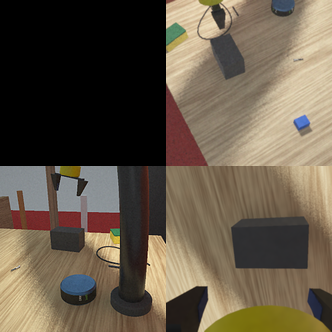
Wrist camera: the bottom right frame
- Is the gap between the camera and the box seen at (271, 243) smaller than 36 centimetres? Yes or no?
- Yes
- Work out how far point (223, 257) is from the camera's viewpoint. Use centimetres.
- Around 36.8 centimetres
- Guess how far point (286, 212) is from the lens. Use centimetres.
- Around 31.3 centimetres
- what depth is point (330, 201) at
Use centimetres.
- Around 29.4 centimetres
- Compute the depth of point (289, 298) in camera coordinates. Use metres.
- Around 0.371 metres
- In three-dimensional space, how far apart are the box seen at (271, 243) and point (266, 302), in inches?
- Around 7.0 inches
